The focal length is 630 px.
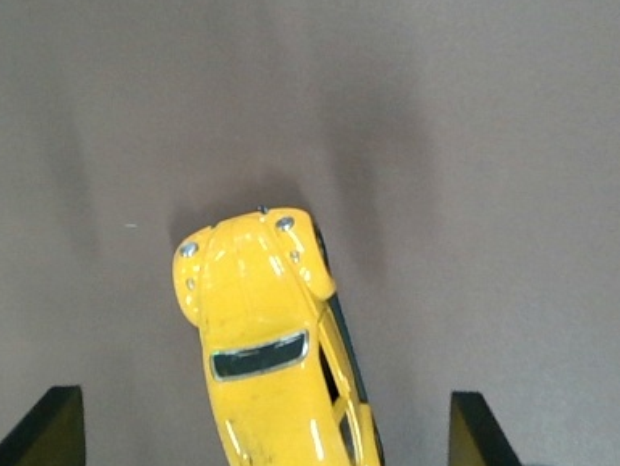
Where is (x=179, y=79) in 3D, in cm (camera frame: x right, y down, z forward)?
(-4.2, -5.0, 19.9)

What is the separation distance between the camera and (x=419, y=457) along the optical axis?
0.722 feet

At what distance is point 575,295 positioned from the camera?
204 mm

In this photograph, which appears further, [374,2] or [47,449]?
[374,2]

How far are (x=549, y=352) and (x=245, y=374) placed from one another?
0.329ft

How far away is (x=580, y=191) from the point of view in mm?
196

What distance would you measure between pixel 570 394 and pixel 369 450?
7.0cm

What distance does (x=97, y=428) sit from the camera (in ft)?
0.744

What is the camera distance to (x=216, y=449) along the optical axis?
0.225m

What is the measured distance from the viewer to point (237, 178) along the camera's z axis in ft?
0.671

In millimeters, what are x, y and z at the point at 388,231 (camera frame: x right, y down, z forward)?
(26, -1, 204)

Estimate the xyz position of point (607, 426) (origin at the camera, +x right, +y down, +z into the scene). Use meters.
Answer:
(0.099, 0.064, 0.212)

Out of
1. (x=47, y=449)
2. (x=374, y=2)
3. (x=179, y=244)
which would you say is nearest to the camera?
(x=47, y=449)

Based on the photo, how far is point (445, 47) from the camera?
19.0 cm

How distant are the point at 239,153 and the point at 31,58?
0.076 meters

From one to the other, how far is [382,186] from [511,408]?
0.284 ft

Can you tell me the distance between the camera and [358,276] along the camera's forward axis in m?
0.209

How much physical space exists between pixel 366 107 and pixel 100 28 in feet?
0.295

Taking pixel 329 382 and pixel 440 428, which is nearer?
pixel 329 382

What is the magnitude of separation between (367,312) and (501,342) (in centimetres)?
4.5

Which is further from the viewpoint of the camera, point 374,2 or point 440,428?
point 440,428

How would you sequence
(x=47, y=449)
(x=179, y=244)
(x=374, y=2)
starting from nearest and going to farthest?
(x=47, y=449)
(x=374, y=2)
(x=179, y=244)

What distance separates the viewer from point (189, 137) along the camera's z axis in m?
0.203
